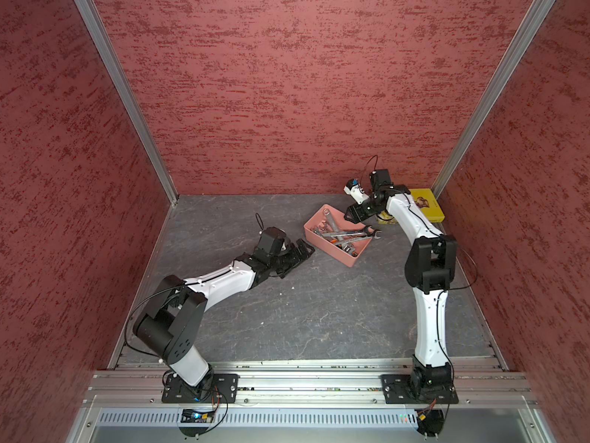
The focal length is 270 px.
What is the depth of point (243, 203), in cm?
121.9
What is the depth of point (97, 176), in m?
0.781
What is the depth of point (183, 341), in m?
0.463
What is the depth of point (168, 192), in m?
1.217
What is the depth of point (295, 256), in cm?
79.5
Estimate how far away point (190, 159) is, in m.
1.115
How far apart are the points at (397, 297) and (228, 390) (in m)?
0.612
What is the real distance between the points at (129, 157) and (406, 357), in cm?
112.0
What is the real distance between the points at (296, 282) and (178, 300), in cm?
51.5
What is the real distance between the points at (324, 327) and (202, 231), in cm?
61.3
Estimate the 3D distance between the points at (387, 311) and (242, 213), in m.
0.690
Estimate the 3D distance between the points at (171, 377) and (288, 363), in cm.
33.5
